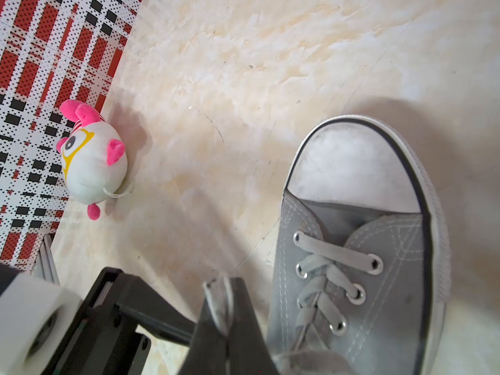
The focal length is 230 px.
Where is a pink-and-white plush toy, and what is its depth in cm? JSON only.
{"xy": [93, 150], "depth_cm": 33.0}
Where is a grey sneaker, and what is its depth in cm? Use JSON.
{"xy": [362, 291], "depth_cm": 11.6}
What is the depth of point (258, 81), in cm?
24.1
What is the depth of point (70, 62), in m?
0.528
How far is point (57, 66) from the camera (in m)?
0.515
